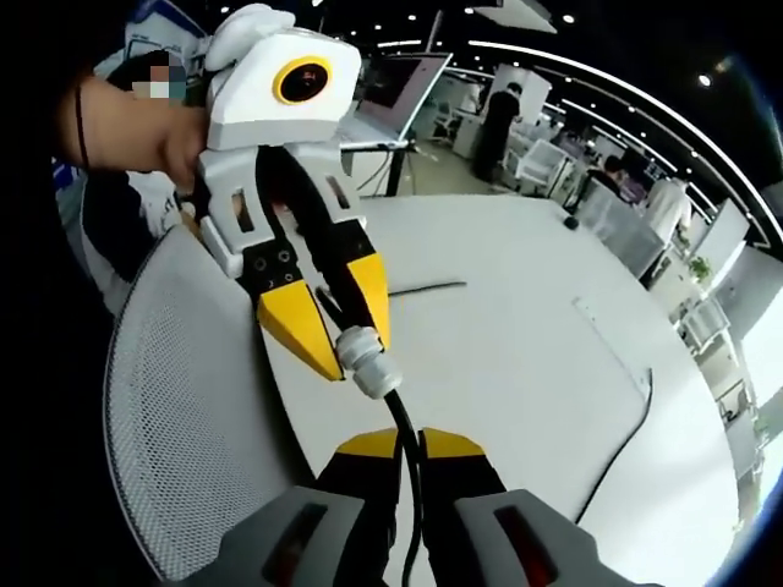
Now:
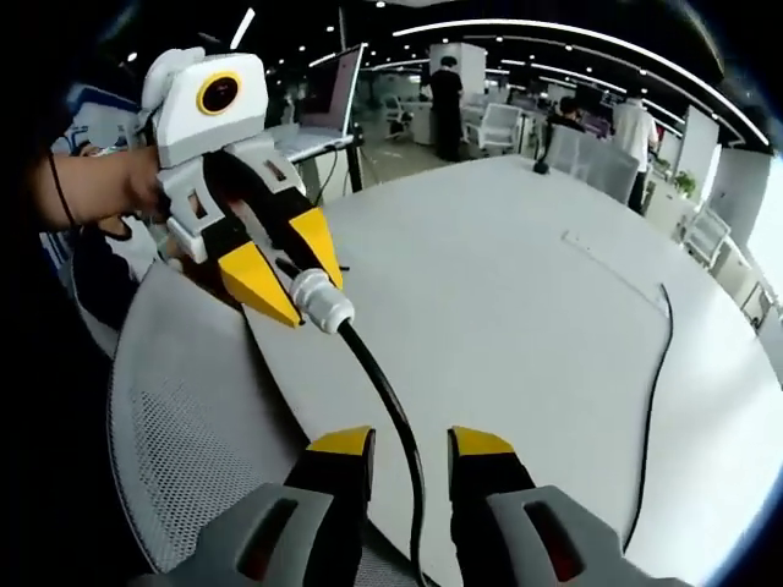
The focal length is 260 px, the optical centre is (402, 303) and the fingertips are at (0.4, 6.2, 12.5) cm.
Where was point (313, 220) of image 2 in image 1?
[373, 268]
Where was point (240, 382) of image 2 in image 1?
[241, 372]
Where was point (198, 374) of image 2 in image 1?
[201, 360]
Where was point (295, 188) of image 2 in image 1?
[357, 222]
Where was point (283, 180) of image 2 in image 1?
[346, 208]
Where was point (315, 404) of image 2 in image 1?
[306, 408]
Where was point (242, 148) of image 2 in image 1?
[306, 152]
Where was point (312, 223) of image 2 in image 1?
[371, 271]
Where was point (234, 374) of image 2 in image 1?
[236, 363]
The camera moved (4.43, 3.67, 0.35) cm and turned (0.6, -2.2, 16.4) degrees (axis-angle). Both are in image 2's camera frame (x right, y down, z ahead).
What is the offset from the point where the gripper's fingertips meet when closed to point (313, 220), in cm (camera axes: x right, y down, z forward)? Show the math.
In image 1: (373, 268)
Lens distortion: too large to triangulate
Depth by eye ≈ 13.5 cm
Right of the camera ≈ -5.0 cm
Down from the camera ≈ -4.7 cm
From the fingertips = (right, down, depth) - fingertips = (-5.0, -4.7, 13.5) - (0.4, 6.2, 12.5) = (-5.4, -10.9, 1.0) cm
Would the fingertips close on that exact spot? no
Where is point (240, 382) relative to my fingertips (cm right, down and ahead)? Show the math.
In image 1: (241, 372)
Lens distortion: too large to triangulate
Depth by eye ≈ 25.4 cm
Right of the camera ≈ -19.2 cm
Down from the camera ≈ 9.3 cm
From the fingertips = (right, down, depth) - fingertips = (-19.2, 9.3, 25.4) - (0.4, 6.2, 12.5) = (-19.6, 3.1, 12.9) cm
Would the fingertips close on that exact spot? no
